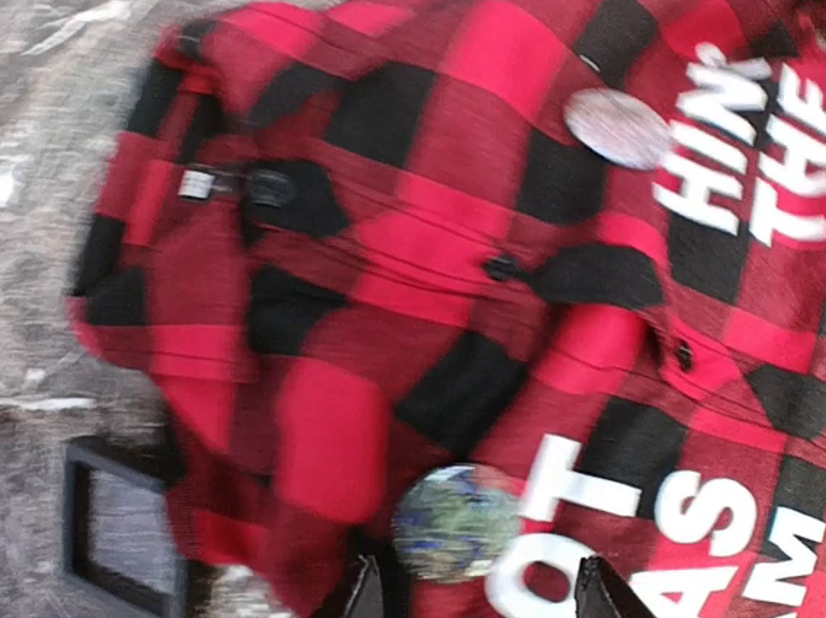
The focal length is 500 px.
1. If a gripper meant to grasp the rightmost of the white tag located at <198, 182> or the pale grey disc located at <607, 119> in the image slipped onto the other one, which did it end up grasping?
the white tag
2. Listing them left to right as the camera sees them, which should I name first, the small dark button located at <272, 189> or the pale grey disc located at <607, 119>?
the small dark button
3. Swinging the camera right or left would put the small dark button located at <272, 189> closer to the centre of view. Which is it?
left
